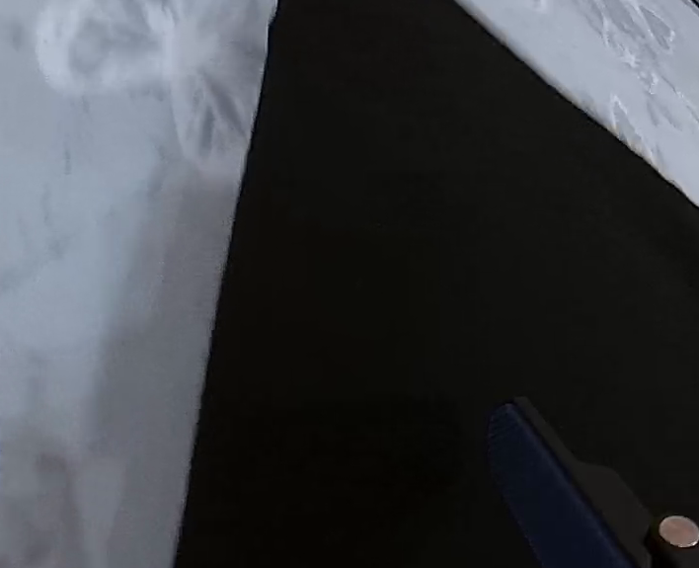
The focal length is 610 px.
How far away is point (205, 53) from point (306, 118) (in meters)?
0.069

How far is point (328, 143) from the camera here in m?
0.167

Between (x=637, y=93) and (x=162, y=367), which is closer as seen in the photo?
(x=162, y=367)

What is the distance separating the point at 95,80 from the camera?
0.180m

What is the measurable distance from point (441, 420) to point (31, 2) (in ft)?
0.633

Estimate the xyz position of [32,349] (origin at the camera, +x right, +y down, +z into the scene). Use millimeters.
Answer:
(-80, 18, 140)

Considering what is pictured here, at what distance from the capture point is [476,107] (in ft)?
0.663

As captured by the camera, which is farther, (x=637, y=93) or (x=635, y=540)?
(x=637, y=93)

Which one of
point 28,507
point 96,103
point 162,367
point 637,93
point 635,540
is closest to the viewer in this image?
point 635,540

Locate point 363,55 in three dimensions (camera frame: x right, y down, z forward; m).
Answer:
(0.006, -0.072, 0.184)

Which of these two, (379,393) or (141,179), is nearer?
(379,393)

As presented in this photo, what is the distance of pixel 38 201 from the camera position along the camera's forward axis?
6.09 inches

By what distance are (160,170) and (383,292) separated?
80 mm

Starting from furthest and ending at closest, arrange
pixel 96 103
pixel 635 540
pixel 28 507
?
pixel 96 103 → pixel 28 507 → pixel 635 540

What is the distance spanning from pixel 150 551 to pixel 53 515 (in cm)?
2.6

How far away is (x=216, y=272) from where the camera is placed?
6.97 inches

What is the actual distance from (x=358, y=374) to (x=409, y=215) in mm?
48

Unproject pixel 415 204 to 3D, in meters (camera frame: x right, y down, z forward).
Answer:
(0.019, -0.022, 0.173)

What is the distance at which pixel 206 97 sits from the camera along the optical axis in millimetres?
201

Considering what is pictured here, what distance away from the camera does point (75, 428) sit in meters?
0.138

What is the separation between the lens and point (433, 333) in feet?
0.535

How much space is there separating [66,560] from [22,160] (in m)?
0.113

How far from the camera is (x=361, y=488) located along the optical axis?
14.1 cm
